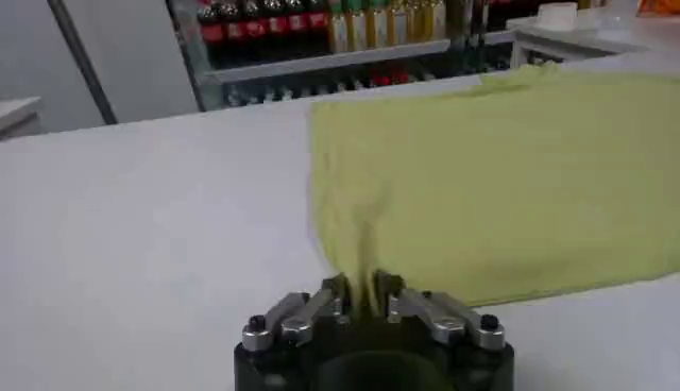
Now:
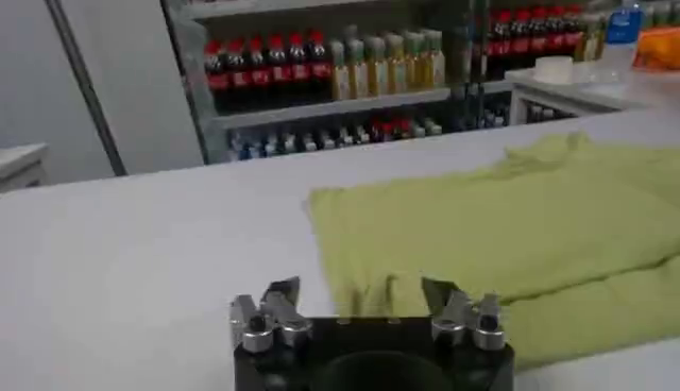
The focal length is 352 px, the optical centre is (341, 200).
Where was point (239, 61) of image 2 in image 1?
[233, 11]
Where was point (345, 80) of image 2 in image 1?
[343, 31]
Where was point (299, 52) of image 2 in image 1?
[294, 2]
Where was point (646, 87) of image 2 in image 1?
[650, 32]
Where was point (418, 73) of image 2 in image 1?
[417, 24]
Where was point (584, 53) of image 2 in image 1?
[590, 1]
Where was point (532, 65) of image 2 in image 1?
[535, 13]
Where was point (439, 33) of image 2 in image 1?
out of view
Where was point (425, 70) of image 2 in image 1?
[425, 20]
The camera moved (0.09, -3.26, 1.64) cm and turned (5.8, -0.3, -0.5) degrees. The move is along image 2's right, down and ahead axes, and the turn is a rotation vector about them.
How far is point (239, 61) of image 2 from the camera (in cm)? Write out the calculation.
Match in image 1: (233, 11)
Lens distortion: small
Without the rotation = (233, 11) rotated by (-5.8, 0.3, 0.5) degrees = (241, 54)
Parallax in y = 54 - 61 = -7 px, too small to triangulate
Estimated depth ≈ 121.6 cm
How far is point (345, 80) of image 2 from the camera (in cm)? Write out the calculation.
Match in image 1: (343, 31)
Lens distortion: small
Without the rotation = (343, 31) rotated by (-5.8, 0.3, 0.5) degrees = (346, 73)
Parallax in y = 73 - 80 = -7 px, too small to triangulate
Estimated depth ≈ 127.7 cm
